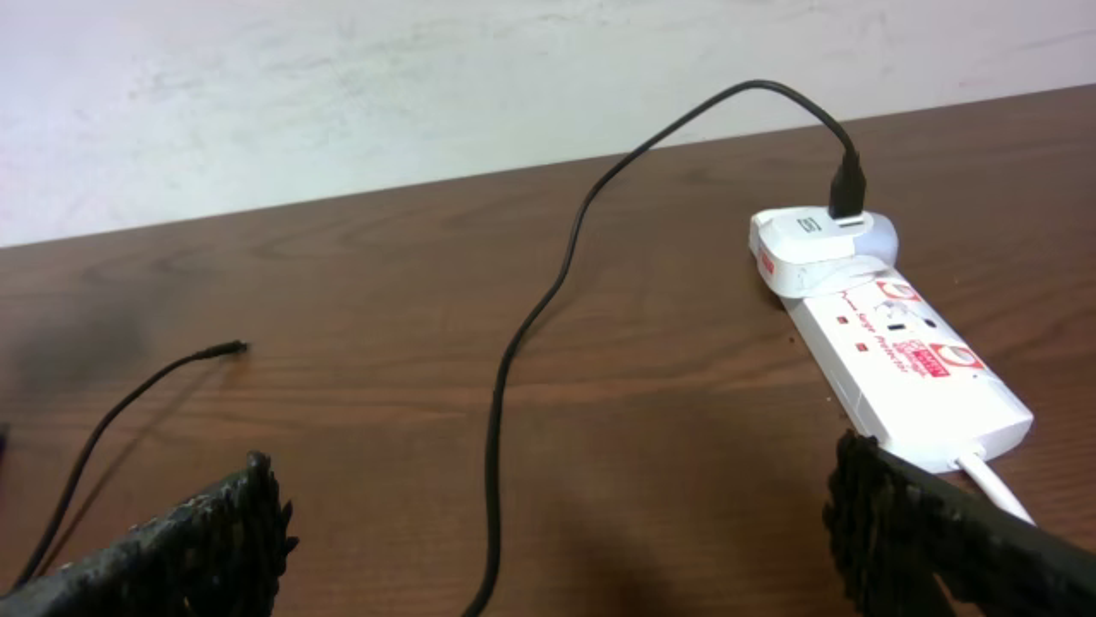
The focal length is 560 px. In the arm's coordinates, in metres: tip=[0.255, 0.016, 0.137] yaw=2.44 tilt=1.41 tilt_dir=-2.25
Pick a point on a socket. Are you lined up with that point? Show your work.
Socket: at (899, 350)
Spot straight below the gripper: below the image
Offset right in the image ≈ 0.157 m
Offset up in the image ≈ 0.154 m
Image right, in the arm's axes = (cos(yaw), sin(yaw)) = (cos(2.44), sin(2.44)) = (-0.764, 0.645)
Image up, in the arm's axes = (-sin(yaw), cos(yaw)) = (-0.645, -0.764)
Move = offset right * image right + offset up * image up = 0.157 * (-0.764, 0.645) + 0.154 * (-0.645, -0.764) = (-0.219, -0.016) m
New position = tip + move = (0.255, 0.016) + (-0.219, -0.016) = (0.036, 0.000) m
Length of the move = sqrt((-0.219)^2 + (-0.016)^2) = 0.220 m
Lined up (within 0.02 m)? 0.220 >= 0.02, so no
